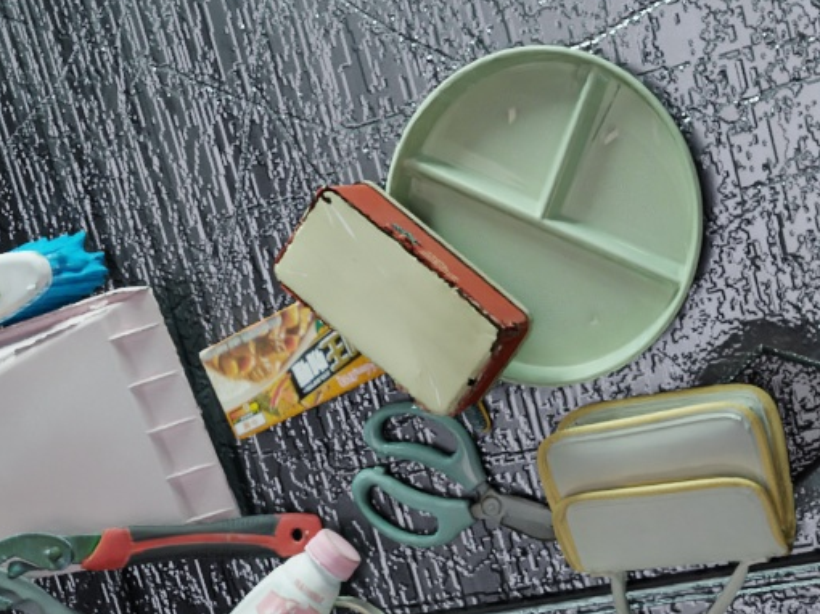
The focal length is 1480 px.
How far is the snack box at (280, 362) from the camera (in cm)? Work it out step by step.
Opposite edges: (231, 430), (372, 362)
True size across the view ≈ 11.8 cm
Size in the image = √((372 - 231)² + (430 - 362)²) = 157 px
Depth = focal length × true size / size in the image = 1480 × 11.8 / 157 = 111.2 cm
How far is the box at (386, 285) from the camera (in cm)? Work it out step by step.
Opposite edges: (305, 214), (498, 379)
True size across the view ≈ 17.4 cm
Size in the image = √((498 - 305)² + (379 - 214)²) = 254 px
Depth = focal length × true size / size in the image = 1480 × 17.4 / 254 = 101.4 cm
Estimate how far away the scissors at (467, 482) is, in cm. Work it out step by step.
Opposite edges: (407, 401), (548, 541)
True size across the view ≈ 14.7 cm
Size in the image = √((548 - 407)² + (541 - 401)²) = 199 px
Depth = focal length × true size / size in the image = 1480 × 14.7 / 199 = 109.3 cm
